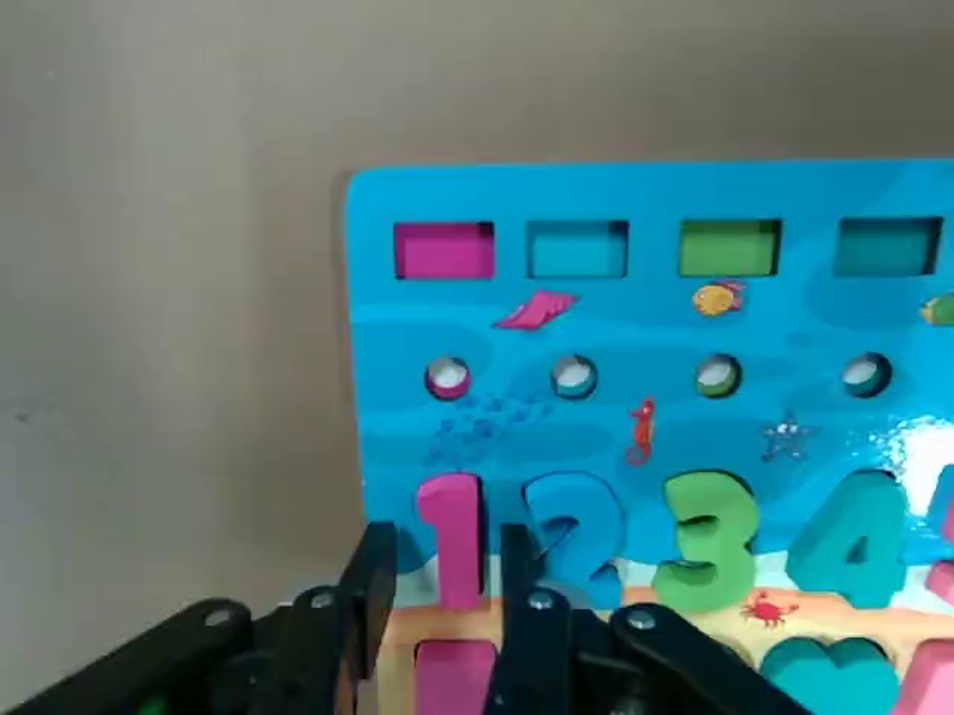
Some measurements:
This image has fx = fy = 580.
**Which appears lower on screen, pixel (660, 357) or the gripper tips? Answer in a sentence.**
The gripper tips are lower in the photo.

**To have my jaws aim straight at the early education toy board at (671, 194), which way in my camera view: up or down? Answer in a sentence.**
To point right at the early education toy board at (671, 194), the image-frame shift for the gripper is up.

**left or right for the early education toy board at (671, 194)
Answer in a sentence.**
Relative to my fingers, the early education toy board at (671, 194) is on my right.

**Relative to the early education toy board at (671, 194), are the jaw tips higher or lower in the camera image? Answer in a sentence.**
The jaw tips are lower in the camera image.

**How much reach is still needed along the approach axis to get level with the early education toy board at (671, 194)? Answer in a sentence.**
Measured along the approach axis, the fingertips are short of the early education toy board at (671, 194) by 0.5 cm.

